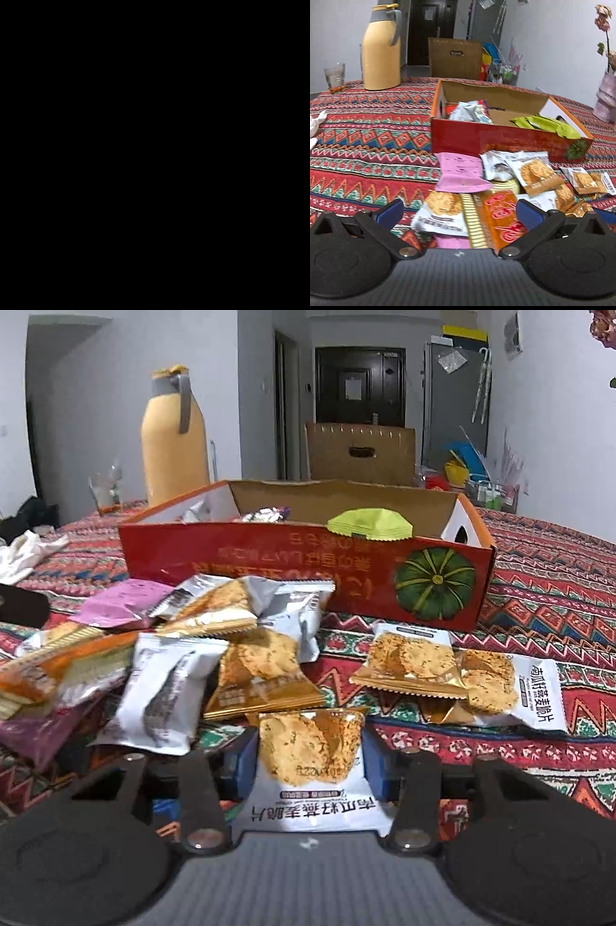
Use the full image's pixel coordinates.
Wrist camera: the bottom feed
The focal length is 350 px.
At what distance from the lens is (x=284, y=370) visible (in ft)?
10.50

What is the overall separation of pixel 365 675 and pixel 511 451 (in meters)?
2.32

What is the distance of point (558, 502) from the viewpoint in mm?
1164

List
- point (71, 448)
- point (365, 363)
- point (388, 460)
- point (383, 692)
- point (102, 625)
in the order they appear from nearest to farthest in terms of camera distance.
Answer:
point (383, 692), point (102, 625), point (388, 460), point (71, 448), point (365, 363)

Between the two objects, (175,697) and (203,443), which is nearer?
(175,697)

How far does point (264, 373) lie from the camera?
8.964 ft

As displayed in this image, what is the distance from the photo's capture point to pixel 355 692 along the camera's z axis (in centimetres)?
19.8

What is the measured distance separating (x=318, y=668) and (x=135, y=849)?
0.579 ft

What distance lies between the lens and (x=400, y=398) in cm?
389.7

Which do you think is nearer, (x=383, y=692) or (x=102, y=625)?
(x=383, y=692)

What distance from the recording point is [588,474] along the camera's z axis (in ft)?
2.88

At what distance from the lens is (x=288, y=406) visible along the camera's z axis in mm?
3467

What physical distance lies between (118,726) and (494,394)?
310.2cm

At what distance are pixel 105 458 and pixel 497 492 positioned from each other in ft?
11.23

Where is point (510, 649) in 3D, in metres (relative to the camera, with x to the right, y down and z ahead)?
(0.149, 0.021, 0.230)

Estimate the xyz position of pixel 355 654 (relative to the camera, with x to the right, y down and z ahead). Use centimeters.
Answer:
(3.1, 2.4, 23.0)

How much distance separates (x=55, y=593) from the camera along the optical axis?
34.1 centimetres

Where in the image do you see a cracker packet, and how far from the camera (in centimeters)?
(312, 765), 12.1 centimeters
